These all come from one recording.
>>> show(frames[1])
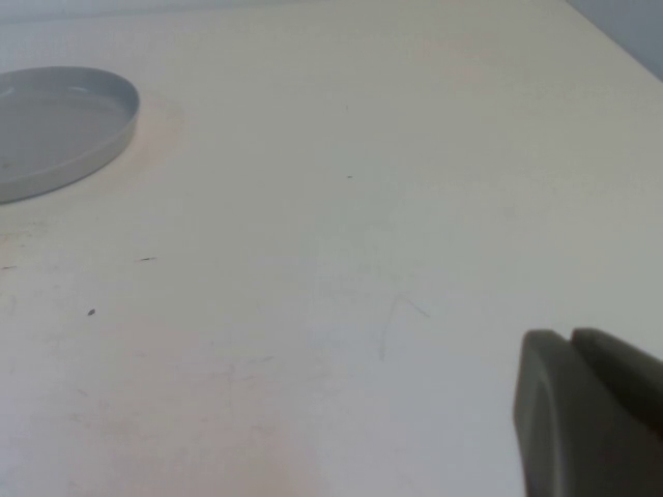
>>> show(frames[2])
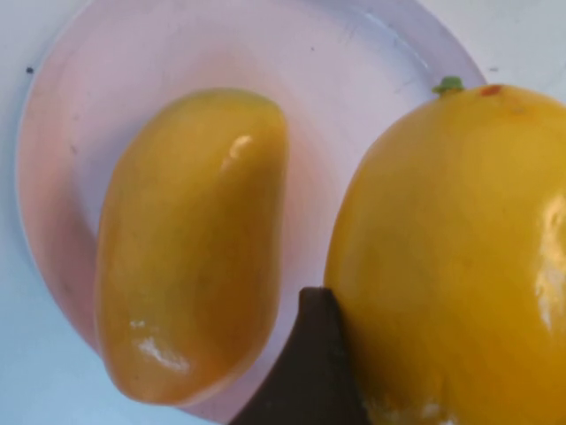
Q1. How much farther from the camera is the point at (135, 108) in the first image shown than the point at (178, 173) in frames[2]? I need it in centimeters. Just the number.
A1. 33.9

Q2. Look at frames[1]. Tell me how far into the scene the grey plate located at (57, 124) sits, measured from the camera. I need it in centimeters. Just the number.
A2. 50.1

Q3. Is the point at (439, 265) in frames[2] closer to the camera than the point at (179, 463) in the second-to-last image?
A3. Yes

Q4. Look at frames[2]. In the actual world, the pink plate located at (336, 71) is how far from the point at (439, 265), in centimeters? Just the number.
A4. 11.7

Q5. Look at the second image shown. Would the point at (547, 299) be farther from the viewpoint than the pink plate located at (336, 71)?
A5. No

